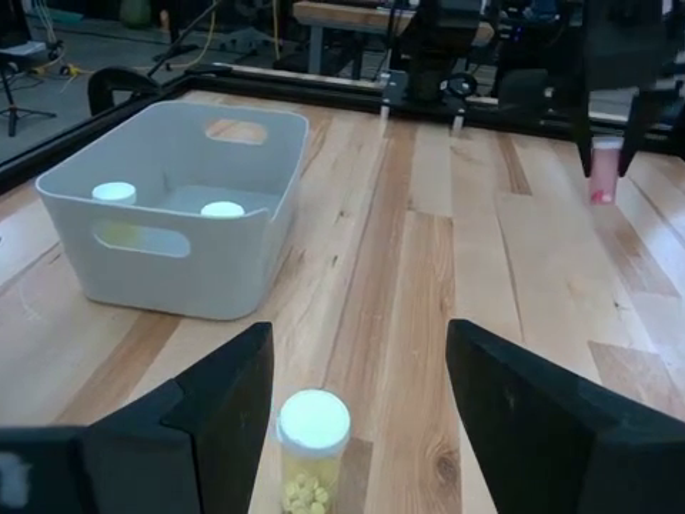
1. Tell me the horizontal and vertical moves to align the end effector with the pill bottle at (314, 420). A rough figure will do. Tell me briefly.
Roughly 14 mm left and 66 mm down.
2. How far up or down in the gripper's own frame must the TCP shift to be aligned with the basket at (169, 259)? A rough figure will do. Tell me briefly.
You'd move 37 mm down.
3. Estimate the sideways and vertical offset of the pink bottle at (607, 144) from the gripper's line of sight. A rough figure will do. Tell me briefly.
250 mm right and 13 mm up should do it.
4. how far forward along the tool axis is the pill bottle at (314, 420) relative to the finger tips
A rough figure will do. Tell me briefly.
That'd be 54 mm.
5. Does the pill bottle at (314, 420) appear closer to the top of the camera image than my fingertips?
No.
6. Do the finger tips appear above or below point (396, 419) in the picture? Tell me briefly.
In the picture, the finger tips are above point (396, 419).
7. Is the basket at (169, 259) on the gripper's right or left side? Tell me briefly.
Looks like left.
